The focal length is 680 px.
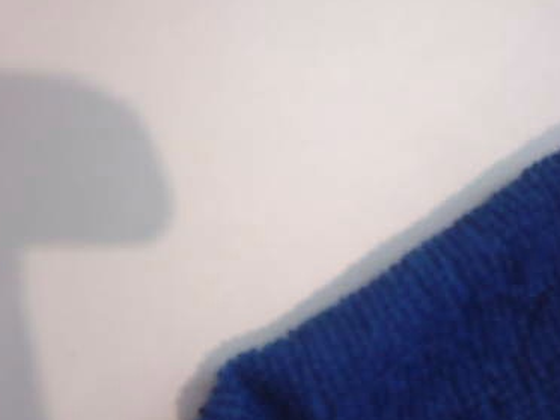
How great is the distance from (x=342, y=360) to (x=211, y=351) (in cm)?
2.3

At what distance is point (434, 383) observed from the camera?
96mm

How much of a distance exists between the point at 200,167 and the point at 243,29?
2.4 centimetres

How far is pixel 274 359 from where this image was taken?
95 millimetres

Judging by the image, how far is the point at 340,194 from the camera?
11.1 cm

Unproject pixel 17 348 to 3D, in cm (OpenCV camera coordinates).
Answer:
(-3.9, 2.1, 10.5)

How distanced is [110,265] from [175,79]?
31mm

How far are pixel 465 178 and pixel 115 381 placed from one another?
0.07 m

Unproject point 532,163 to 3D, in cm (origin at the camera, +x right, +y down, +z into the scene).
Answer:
(3.9, -0.7, 10.6)

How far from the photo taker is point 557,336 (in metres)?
0.10

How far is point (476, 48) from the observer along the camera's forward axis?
0.12m

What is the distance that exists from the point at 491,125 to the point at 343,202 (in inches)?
1.12

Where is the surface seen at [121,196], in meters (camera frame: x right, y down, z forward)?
(-0.025, -0.002, 0.109)

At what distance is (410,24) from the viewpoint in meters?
0.12

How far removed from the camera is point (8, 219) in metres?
0.11

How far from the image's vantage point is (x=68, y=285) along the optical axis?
0.11 meters

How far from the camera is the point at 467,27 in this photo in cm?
11.6
